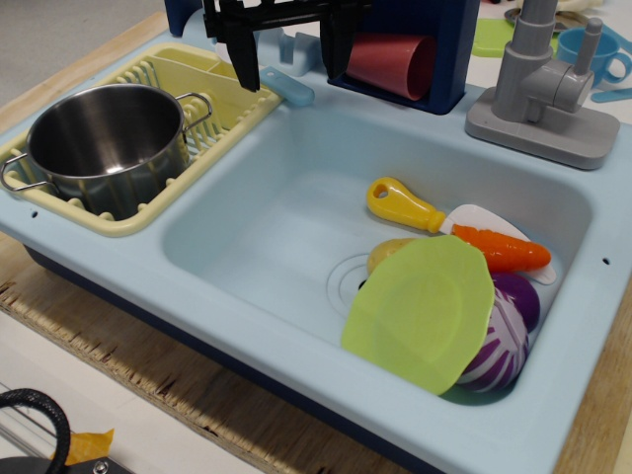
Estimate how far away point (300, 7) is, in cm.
37.0
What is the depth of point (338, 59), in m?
0.392
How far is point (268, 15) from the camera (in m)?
0.365
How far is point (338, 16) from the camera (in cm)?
36.5
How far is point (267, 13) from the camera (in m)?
0.366
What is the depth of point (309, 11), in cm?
36.9
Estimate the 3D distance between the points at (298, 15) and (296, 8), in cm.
0.4
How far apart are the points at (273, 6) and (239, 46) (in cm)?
3.3
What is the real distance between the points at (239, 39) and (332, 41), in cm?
5.9
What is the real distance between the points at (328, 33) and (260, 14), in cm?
4.8
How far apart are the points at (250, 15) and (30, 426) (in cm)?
25.6
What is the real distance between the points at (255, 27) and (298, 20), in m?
0.027
